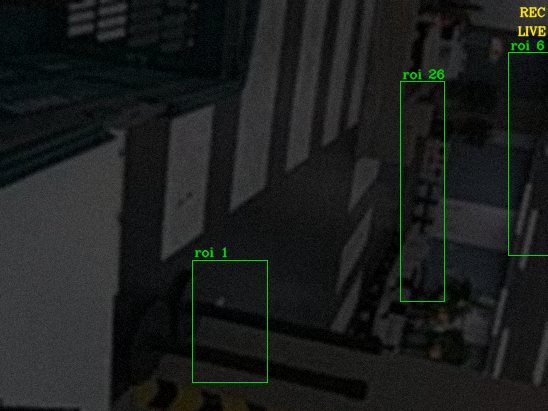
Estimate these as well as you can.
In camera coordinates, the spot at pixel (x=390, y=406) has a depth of 2.78 m.
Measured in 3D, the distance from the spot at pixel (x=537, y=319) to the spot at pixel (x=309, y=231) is 5.72 m.
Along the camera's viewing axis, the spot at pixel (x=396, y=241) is 12.86 m out.
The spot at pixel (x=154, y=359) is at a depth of 2.72 m.
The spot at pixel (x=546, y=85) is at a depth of 13.60 m.
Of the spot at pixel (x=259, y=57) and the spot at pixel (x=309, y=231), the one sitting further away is the spot at pixel (x=309, y=231).
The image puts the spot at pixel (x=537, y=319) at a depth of 9.58 m.
